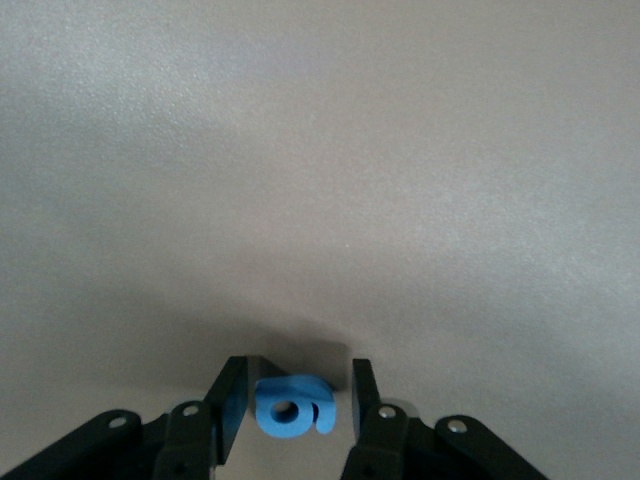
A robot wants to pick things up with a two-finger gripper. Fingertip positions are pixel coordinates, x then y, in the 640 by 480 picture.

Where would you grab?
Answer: [[293, 348], [295, 449]]

